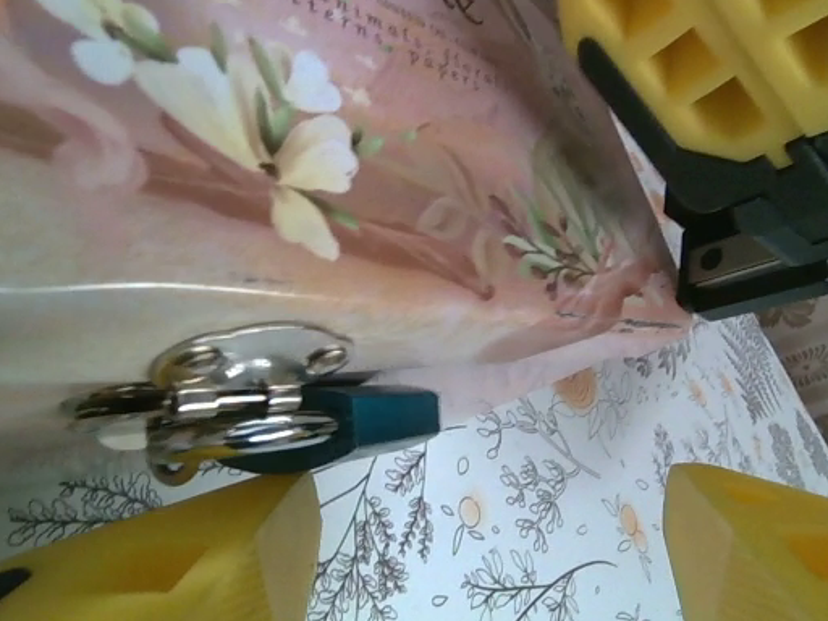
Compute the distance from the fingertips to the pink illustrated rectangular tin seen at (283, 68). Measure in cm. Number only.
6.6
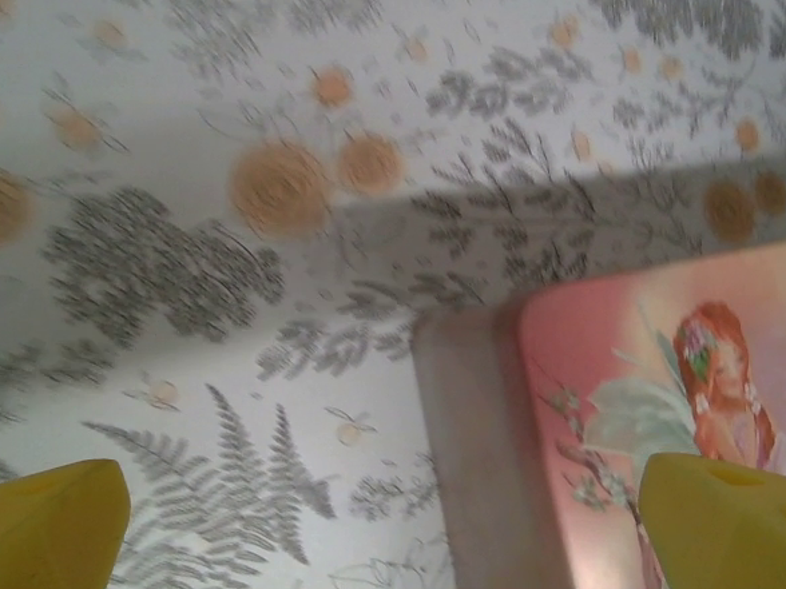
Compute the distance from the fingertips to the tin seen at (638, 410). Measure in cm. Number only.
9.8
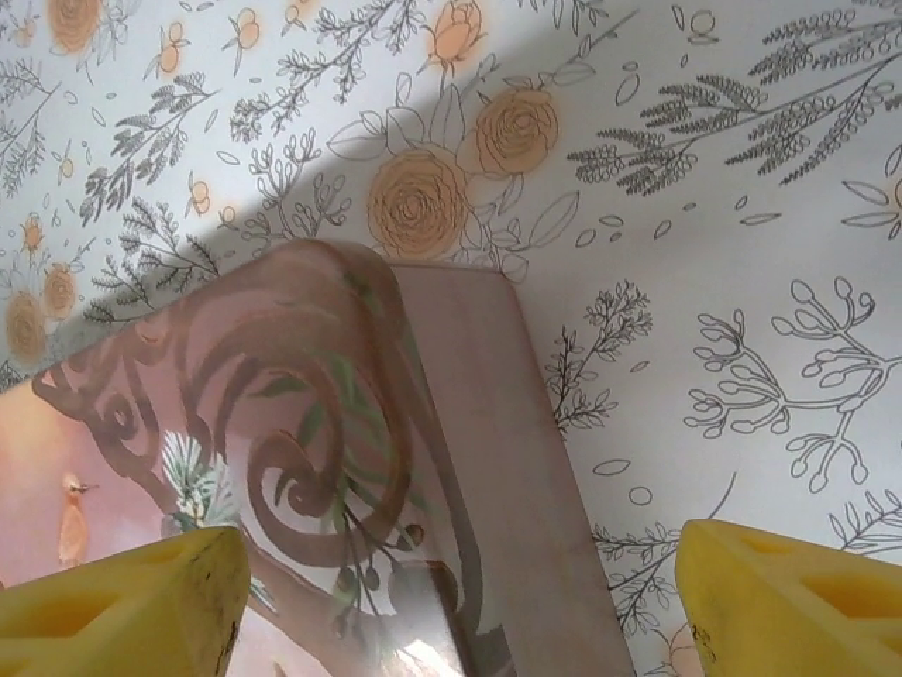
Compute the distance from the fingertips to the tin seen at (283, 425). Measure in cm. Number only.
4.1
